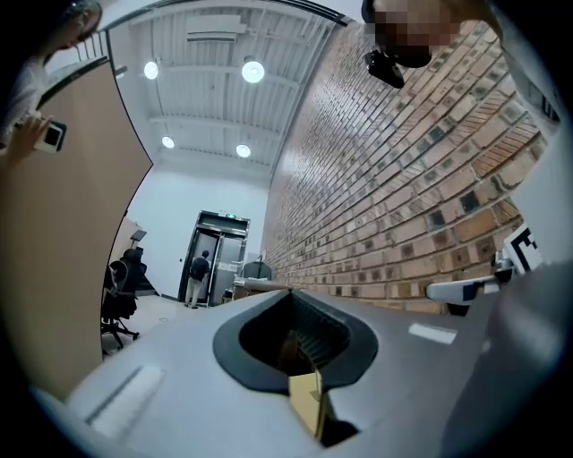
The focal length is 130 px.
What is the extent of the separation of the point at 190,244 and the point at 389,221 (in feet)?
15.495

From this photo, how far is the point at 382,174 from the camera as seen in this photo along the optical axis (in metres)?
0.473

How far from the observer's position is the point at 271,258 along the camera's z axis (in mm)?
2351

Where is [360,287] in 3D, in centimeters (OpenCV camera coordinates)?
(30.6, 25.1, 49.3)

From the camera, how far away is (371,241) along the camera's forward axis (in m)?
0.495

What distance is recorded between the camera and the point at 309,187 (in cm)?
124.6

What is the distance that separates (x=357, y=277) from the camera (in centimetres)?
52.0

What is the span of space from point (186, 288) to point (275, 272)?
128.82 inches

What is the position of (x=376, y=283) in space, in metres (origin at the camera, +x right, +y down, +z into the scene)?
(0.332, 0.207, 0.426)

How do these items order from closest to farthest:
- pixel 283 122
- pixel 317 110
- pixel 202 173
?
pixel 317 110
pixel 283 122
pixel 202 173

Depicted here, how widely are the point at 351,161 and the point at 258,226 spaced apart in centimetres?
425.5

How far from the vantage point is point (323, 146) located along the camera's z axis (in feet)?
3.534

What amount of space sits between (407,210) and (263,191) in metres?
5.217

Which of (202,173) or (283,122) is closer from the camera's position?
(283,122)

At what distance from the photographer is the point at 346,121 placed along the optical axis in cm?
76.9

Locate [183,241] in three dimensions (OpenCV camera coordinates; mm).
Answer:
(-3227, 463, 3643)

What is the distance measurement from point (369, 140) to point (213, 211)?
15.671ft

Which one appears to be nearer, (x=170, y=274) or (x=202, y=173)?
(x=170, y=274)

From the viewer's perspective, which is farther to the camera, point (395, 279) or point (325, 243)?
point (325, 243)

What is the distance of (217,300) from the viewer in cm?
349.8

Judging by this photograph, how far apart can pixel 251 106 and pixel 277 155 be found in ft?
6.028

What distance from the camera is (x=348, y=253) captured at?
1.999 feet

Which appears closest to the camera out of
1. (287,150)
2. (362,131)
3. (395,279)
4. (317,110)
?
(395,279)
